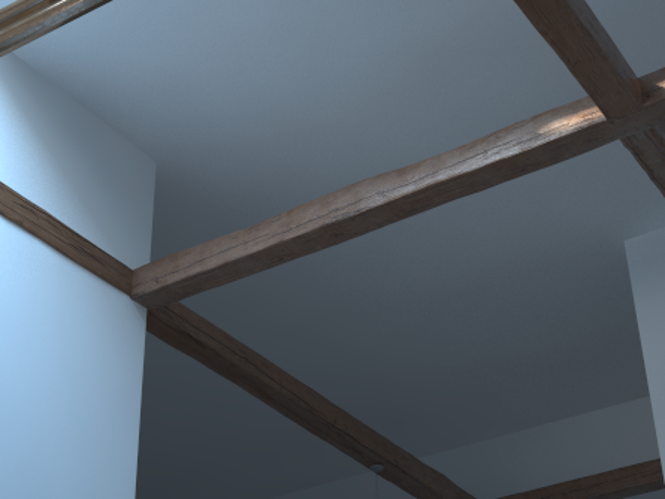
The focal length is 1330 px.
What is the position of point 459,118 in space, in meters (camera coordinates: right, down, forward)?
(0.54, -0.56, 5.64)

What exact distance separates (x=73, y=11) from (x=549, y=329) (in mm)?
4335

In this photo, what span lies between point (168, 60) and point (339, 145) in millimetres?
902

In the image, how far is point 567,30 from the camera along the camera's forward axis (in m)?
4.07

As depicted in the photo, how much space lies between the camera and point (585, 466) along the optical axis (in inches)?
314

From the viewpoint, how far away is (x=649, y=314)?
622 cm

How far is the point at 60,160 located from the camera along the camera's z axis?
527 cm

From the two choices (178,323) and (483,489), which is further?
(483,489)

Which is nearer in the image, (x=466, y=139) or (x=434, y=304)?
(x=466, y=139)

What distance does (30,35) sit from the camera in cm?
353

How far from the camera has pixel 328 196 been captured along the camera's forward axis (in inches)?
197

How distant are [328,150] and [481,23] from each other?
3.29 feet

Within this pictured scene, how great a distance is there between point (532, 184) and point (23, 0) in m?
3.06

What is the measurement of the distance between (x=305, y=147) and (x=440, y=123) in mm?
598

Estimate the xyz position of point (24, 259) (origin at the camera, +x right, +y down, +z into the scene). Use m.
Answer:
(-1.14, 0.04, 4.90)

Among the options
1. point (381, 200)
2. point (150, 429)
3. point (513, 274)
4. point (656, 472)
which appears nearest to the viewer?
point (381, 200)

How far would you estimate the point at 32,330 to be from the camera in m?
4.81

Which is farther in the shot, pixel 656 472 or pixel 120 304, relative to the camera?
pixel 656 472

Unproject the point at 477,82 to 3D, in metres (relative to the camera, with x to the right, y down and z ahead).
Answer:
(0.60, -0.69, 5.44)

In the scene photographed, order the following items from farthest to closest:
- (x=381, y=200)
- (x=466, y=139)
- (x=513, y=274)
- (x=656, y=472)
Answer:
(x=656, y=472) > (x=513, y=274) > (x=466, y=139) > (x=381, y=200)

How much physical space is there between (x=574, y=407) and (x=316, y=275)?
222cm

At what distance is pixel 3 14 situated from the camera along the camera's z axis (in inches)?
142

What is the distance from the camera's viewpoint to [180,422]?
8.12 metres
